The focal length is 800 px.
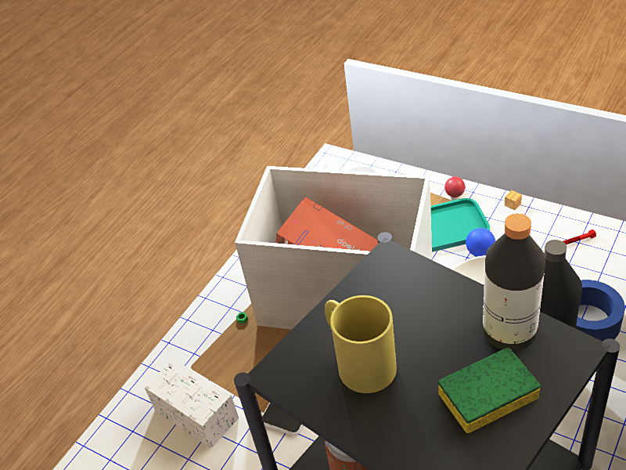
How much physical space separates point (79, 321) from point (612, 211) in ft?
5.18

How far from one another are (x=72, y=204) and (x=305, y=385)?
204.7 cm

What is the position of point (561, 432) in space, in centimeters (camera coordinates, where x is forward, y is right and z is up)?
(125.6, 39.2, -31.1)

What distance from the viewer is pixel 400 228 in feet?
4.90

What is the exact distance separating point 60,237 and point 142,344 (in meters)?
0.62

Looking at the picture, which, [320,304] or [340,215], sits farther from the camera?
[340,215]

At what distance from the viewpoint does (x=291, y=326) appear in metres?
1.46

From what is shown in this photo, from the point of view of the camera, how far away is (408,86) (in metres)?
1.80

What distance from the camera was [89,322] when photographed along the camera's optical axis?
8.017 feet

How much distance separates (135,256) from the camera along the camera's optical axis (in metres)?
2.63

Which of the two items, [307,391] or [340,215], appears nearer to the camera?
[307,391]

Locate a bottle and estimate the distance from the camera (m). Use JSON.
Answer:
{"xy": [513, 286], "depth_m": 0.937}

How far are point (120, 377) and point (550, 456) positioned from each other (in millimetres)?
1402

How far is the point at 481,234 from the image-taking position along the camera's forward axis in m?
1.51

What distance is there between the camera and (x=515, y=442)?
36.62 inches

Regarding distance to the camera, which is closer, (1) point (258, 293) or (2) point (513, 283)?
(2) point (513, 283)

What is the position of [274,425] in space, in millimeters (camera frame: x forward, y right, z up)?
(1319, -64, -316)

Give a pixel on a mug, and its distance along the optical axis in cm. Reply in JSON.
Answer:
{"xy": [365, 357], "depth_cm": 95.2}

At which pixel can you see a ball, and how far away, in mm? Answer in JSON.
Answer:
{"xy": [455, 186], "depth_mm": 1640}

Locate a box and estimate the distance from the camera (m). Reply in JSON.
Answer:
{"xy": [192, 403], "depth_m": 1.299}

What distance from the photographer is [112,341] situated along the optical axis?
237.6 cm
